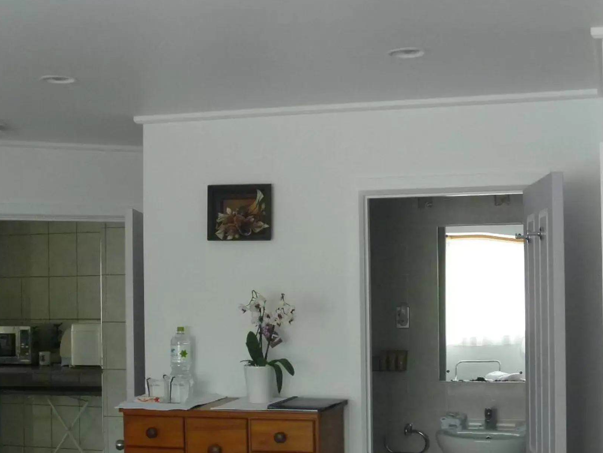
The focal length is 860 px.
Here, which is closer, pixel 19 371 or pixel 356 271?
pixel 356 271

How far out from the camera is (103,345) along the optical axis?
6157 millimetres

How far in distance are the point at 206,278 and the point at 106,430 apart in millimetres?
2884

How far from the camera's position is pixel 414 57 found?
9.36 ft

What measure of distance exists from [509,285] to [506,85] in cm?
149

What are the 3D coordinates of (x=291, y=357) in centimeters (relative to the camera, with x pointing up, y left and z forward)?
(-55, 4, 362)

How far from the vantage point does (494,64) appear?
9.64 feet

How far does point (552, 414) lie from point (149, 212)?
1927mm

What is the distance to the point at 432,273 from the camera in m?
4.54

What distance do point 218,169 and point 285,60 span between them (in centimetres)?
97

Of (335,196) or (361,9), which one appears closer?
(361,9)

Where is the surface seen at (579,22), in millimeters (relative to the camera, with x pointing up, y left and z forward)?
(586, -802, 2491)

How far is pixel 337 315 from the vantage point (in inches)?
141

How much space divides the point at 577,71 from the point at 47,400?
4974 mm

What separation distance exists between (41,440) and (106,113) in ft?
12.4

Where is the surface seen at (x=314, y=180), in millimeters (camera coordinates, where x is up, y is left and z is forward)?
(194, -58, 3647)

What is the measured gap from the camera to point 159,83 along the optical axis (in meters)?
3.22

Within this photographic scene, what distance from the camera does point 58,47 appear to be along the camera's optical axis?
272 cm

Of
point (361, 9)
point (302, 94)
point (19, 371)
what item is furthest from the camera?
point (19, 371)

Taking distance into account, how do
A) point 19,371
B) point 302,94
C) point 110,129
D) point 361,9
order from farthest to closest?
point 19,371 → point 110,129 → point 302,94 → point 361,9

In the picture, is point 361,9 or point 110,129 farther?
point 110,129

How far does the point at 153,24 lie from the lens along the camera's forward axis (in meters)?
2.48

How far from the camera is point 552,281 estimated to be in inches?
112
